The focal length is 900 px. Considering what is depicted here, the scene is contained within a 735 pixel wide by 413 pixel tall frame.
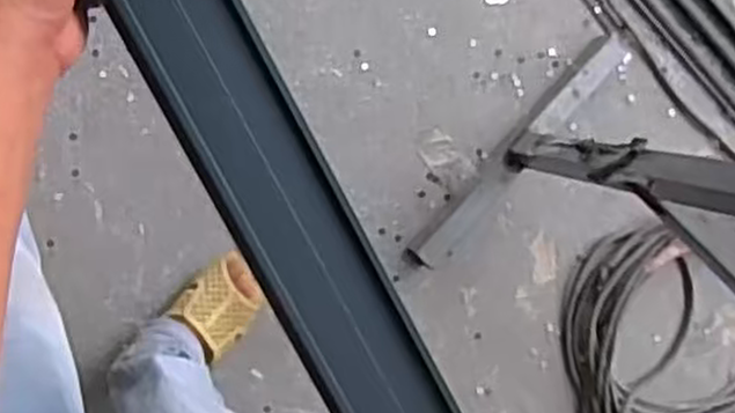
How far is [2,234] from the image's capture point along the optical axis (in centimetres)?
37.3

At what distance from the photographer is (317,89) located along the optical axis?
1275 millimetres

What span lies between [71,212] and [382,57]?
49.1 centimetres

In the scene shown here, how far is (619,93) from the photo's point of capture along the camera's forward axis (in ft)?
4.54

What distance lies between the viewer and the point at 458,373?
1404 millimetres

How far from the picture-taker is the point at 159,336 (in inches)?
47.11

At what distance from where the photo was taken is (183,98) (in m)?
0.43

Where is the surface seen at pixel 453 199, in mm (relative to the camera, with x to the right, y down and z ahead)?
(122, -14, 1357)

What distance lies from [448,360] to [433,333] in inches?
2.07

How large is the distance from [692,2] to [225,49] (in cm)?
114.7

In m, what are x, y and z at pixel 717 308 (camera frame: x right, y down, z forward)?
(0.530, 0.149, 1.473)

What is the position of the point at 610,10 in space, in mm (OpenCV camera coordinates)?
(360, -296, 1364)

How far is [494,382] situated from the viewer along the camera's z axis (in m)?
1.42

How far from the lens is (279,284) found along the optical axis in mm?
467

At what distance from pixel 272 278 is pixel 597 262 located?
1.02m

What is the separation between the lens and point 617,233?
1.40 metres
